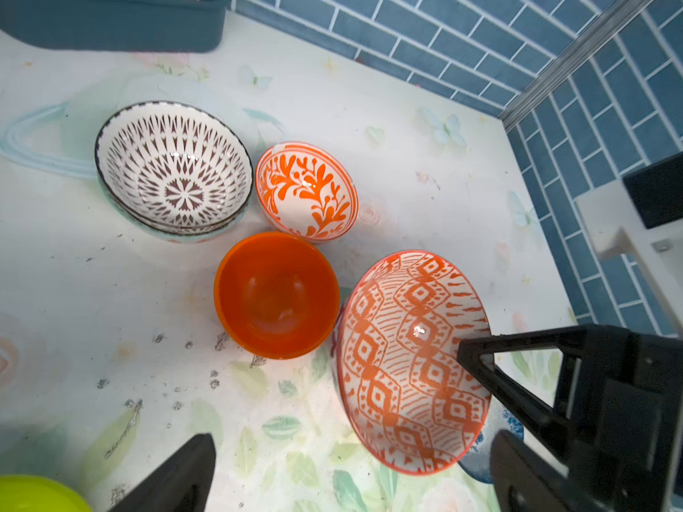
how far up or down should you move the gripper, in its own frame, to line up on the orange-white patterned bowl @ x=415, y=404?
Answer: down 7.5 cm
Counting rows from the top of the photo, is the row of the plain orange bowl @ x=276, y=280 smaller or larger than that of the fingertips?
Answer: smaller
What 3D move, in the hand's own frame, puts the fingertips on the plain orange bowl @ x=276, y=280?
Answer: left 7.7 cm / down 5.0 cm / forward 19.7 cm
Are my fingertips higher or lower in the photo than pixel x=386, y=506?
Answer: higher
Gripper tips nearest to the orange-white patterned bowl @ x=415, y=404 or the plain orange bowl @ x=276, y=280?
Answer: orange-white patterned bowl
